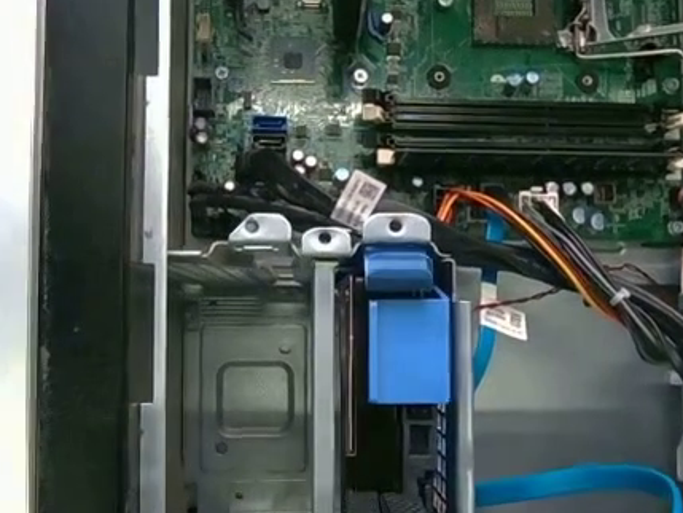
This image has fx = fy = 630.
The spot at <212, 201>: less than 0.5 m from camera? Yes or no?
yes
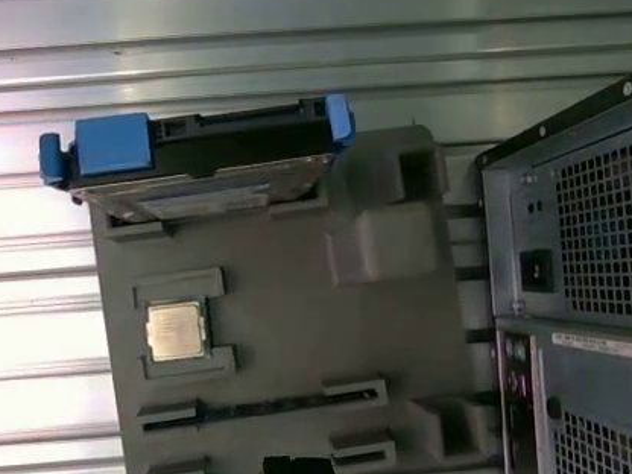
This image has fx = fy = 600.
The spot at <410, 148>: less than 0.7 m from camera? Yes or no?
yes
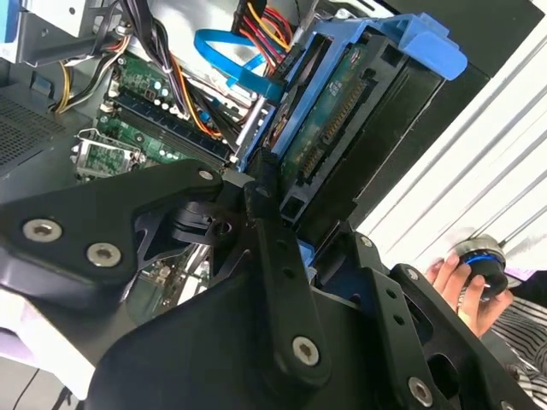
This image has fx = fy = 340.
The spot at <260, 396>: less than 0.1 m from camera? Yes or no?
yes
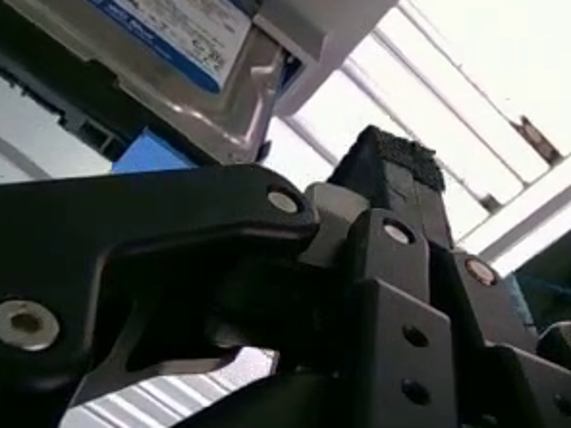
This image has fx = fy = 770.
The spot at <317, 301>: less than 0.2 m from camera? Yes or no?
yes
